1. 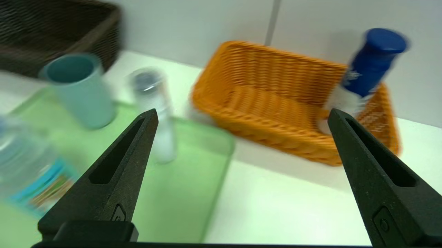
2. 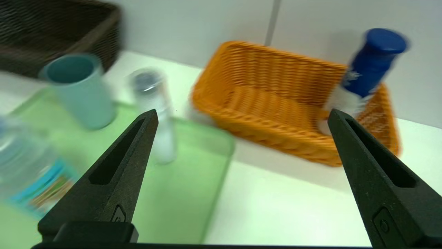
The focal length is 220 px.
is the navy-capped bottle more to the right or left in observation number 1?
Right
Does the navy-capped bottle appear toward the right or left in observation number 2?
Right
